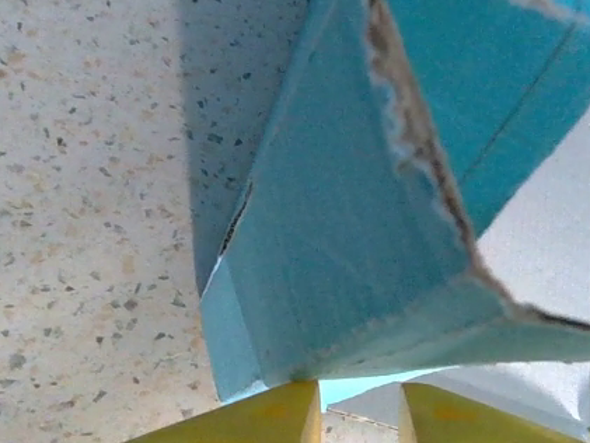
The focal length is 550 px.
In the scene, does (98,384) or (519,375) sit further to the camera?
(519,375)

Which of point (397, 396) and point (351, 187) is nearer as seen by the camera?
point (351, 187)

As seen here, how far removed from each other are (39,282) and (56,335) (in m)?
0.014

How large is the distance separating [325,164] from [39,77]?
12.7cm

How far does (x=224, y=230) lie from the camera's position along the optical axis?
0.171 m

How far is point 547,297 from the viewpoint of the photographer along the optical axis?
21.7cm

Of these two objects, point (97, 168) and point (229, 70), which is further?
point (229, 70)

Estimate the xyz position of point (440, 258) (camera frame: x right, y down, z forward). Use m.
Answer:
(0.014, 0.004, 0.052)

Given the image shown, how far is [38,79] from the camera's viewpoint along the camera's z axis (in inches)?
6.47

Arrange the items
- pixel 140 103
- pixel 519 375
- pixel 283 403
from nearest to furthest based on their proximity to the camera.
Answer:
pixel 283 403 → pixel 140 103 → pixel 519 375

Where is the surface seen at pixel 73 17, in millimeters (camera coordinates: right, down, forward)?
(-68, -63, 175)

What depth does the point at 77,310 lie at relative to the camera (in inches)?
5.87

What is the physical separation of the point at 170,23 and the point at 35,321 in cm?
10.4

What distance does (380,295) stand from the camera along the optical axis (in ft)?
0.211

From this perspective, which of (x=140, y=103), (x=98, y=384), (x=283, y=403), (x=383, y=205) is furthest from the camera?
(x=140, y=103)

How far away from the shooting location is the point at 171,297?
159 millimetres

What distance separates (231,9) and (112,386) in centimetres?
13.2

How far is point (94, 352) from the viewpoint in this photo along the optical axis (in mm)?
147

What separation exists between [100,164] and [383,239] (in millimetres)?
123

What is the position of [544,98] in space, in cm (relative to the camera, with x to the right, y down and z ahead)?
(2.5, -1.3, 5.3)

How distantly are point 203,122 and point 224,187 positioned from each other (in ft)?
0.075

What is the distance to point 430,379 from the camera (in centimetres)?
18.3

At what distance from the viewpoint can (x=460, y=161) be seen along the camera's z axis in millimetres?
60
